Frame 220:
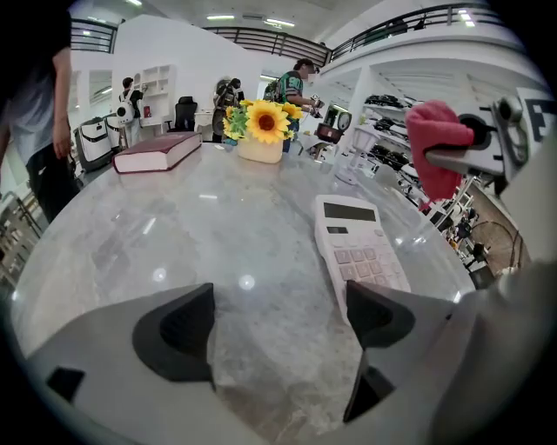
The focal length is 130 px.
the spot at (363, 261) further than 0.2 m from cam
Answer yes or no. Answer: No.
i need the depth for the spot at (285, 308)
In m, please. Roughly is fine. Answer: 0.10 m.
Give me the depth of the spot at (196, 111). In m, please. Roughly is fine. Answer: 1.97 m.
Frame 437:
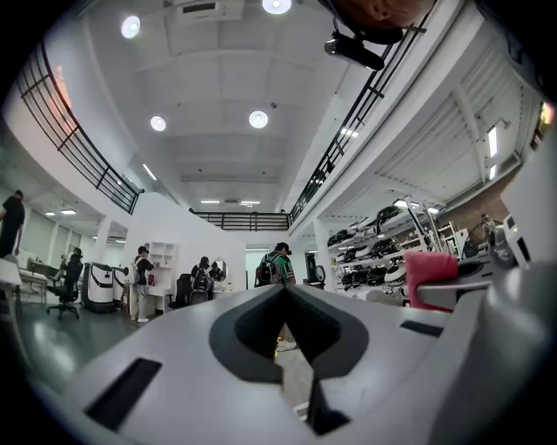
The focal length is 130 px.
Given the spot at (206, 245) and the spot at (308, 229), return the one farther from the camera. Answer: The spot at (308, 229).
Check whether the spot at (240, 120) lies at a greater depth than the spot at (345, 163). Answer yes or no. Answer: Yes.
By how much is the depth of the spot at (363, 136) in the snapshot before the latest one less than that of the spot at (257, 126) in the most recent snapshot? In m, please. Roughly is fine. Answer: 2.88 m.
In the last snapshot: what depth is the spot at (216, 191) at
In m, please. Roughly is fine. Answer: 6.35 m.
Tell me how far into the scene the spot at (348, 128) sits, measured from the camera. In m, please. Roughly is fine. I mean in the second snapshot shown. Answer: 2.12 m.
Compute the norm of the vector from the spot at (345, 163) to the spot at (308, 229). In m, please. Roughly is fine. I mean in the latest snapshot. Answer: 2.72 m.
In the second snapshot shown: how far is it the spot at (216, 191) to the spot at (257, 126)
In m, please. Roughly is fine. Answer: 4.32 m.
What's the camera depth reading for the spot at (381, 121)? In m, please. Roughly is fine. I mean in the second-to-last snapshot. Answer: 1.43 m.
